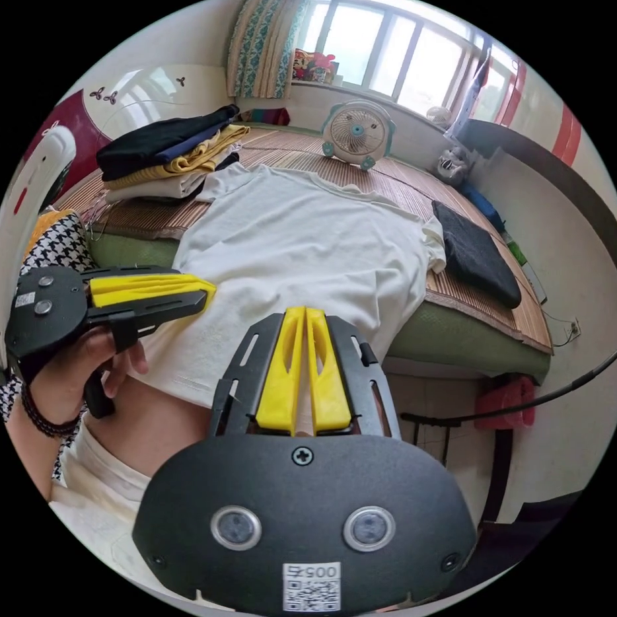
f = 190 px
how far is it the surface at (286, 207) to the surface at (427, 165) 1.817 m.
Estimate the true distance between the surface at (269, 264) and the surface at (428, 268). 0.343 m.
Distance of the surface at (427, 165) from the lens? 1.225 m.
What's the camera depth reading for the surface at (254, 261)? 0.290 m.
Quick sanity check: the surface at (169, 233) more than 0.16 m out from the camera? Return a boolean. True
